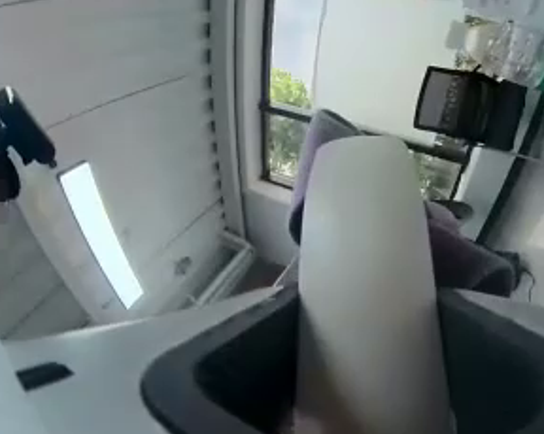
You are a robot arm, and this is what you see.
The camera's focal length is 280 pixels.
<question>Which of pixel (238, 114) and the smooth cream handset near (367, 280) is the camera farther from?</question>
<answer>pixel (238, 114)</answer>
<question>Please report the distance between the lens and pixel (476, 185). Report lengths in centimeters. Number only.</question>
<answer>196.3</answer>
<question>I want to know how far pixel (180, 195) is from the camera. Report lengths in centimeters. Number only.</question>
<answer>301.3</answer>
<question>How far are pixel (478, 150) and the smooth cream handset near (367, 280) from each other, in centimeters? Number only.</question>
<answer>242.6</answer>
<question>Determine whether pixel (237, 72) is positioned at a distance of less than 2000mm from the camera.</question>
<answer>no</answer>
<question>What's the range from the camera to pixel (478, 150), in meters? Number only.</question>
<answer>1.823</answer>
